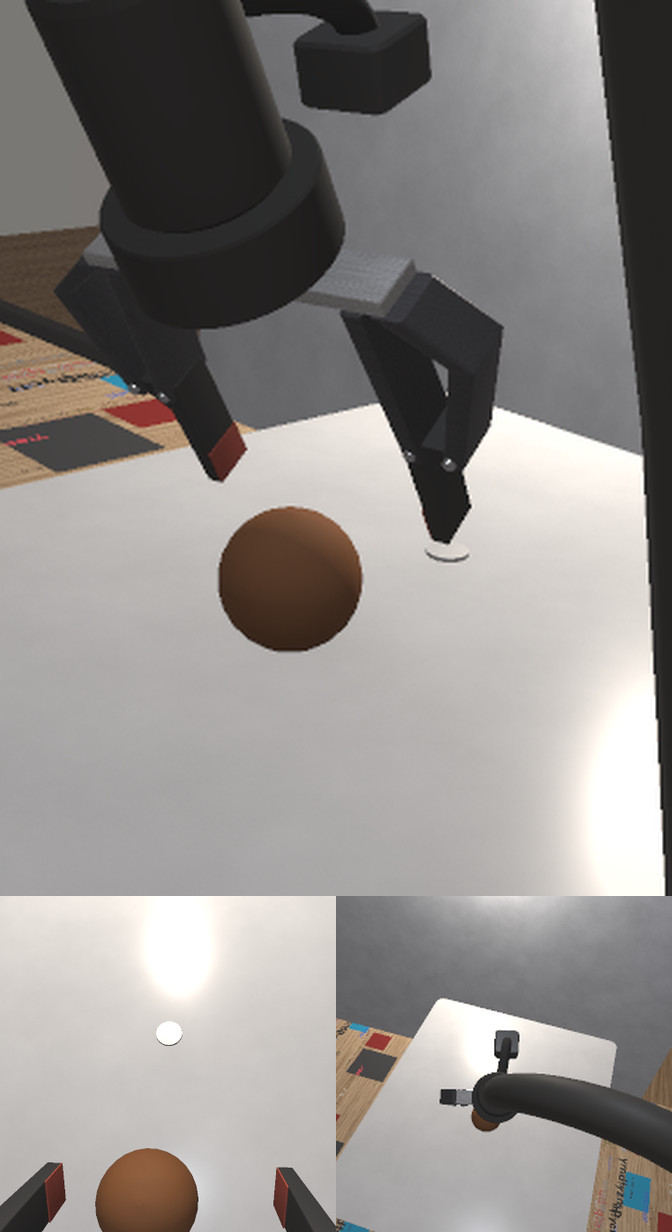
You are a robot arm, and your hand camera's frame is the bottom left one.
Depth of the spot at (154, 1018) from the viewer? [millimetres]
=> 245 mm.
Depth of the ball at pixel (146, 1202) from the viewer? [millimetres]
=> 142 mm.
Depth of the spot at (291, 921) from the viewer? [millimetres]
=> 272 mm.
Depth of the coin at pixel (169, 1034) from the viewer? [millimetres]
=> 236 mm.
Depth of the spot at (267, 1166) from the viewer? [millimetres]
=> 197 mm.
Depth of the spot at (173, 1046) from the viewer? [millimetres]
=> 235 mm.
